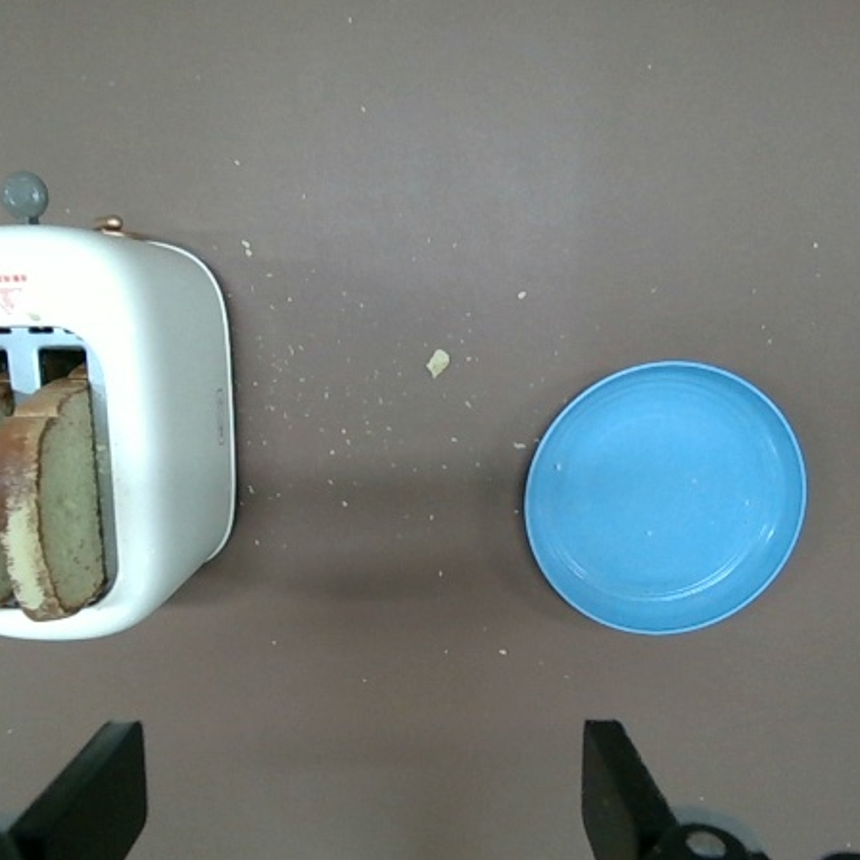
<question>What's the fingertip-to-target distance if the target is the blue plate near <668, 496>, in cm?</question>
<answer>Something like 42.5 centimeters.</answer>
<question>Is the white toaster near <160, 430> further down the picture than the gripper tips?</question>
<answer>No.</answer>
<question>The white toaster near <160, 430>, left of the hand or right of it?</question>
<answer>Hmm, left.</answer>
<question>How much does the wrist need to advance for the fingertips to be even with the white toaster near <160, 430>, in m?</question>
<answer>About 0.236 meters, forward only.</answer>
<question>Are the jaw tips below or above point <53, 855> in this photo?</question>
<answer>The jaw tips appear above point <53, 855> in the photo.</answer>
